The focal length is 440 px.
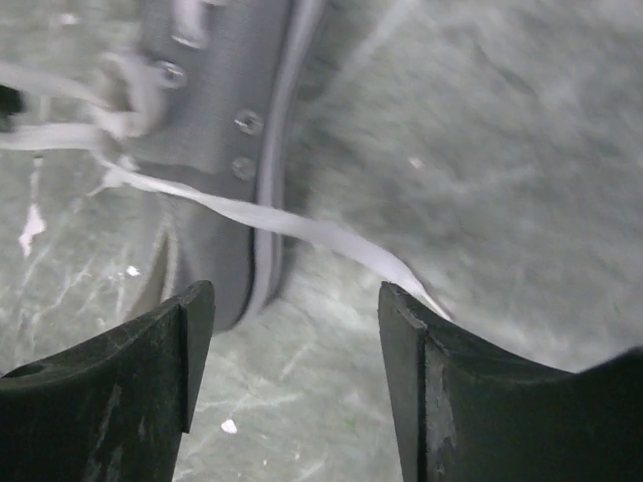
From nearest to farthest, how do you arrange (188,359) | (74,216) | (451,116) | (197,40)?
(188,359)
(197,40)
(451,116)
(74,216)

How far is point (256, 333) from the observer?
23.1 centimetres

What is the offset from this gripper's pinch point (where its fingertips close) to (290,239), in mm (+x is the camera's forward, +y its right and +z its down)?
(64, -6, -19)

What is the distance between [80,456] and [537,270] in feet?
0.558

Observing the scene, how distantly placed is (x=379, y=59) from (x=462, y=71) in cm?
3.4

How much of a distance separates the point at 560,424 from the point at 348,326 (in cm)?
16.8

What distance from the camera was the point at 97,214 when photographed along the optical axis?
25.1 cm

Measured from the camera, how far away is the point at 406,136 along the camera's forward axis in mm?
185

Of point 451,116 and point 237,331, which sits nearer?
point 451,116

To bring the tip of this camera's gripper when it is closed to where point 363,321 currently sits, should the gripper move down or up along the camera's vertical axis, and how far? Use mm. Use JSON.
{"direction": "down", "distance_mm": 21}

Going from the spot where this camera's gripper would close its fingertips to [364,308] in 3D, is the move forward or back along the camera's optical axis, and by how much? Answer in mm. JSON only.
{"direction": "forward", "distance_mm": 59}

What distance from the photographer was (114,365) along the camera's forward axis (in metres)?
0.081

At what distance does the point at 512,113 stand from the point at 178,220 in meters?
0.134

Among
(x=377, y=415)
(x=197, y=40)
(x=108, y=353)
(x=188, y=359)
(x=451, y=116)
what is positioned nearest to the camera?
(x=108, y=353)

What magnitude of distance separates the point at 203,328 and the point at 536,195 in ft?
0.444

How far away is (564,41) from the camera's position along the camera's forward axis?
160mm

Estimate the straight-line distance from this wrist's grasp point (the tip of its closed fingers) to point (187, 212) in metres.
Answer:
0.049

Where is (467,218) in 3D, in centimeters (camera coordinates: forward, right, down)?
(18.4, 6.1, -1.0)

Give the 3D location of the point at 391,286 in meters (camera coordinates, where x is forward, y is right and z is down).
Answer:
(0.138, 0.022, 0.014)

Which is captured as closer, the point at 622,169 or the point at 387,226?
the point at 622,169

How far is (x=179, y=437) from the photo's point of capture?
10.9cm

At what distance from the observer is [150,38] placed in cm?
14.7

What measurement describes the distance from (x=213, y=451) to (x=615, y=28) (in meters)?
0.283

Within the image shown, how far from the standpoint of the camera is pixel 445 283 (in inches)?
7.58

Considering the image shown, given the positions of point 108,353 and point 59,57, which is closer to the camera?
point 108,353

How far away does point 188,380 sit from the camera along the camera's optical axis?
0.117 m

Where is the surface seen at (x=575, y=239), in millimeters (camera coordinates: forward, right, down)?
(172, 99, -1)
